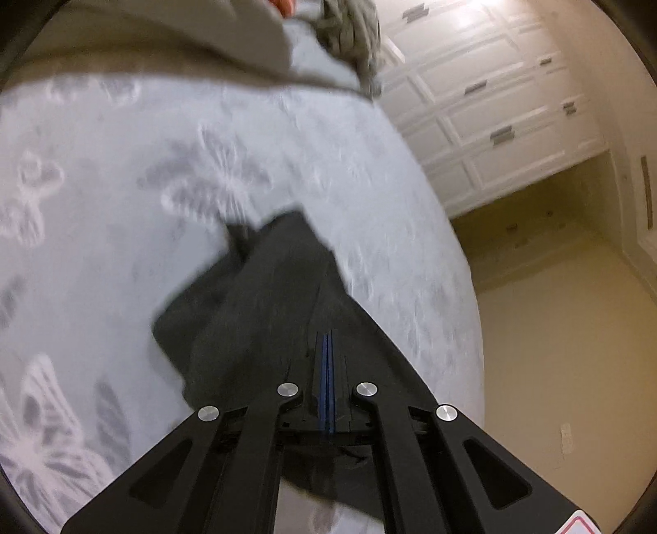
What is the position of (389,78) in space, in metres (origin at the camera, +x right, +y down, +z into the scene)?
(0.499, -1.640, 1.607)

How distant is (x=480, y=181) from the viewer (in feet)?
5.888

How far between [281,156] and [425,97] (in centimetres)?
200.0

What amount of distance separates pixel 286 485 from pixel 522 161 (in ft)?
8.010

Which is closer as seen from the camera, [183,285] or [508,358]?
[183,285]

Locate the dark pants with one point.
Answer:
[263,304]

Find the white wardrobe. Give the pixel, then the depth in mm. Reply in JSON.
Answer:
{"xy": [492, 102], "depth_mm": 1376}

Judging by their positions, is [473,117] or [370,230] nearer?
[370,230]

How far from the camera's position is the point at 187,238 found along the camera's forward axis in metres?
0.182

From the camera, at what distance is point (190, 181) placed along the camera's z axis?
197 mm

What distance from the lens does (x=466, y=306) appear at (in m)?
1.010

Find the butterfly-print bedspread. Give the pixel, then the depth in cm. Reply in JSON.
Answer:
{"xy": [122, 205], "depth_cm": 14.0}

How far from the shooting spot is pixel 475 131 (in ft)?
5.199

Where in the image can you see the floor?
(554, 349)

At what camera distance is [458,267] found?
3.752 feet

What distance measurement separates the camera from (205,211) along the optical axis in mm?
202

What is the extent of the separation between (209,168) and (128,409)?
0.725ft

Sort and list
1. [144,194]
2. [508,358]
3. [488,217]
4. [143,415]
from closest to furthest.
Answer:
1. [143,415]
2. [144,194]
3. [508,358]
4. [488,217]

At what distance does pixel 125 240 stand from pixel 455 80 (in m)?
2.306

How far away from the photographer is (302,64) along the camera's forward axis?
0.454 m

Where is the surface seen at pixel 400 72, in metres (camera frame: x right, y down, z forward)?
(0.582, -1.672, 1.544)
